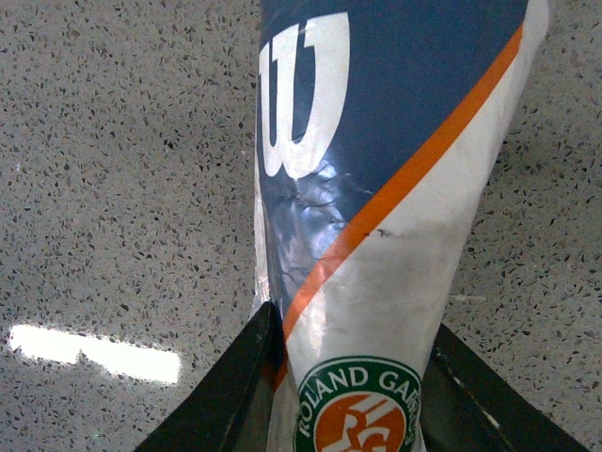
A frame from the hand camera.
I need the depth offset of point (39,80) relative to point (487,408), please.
9.5 centimeters
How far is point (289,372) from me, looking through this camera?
7.7 centimeters
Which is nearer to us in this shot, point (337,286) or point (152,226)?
point (337,286)
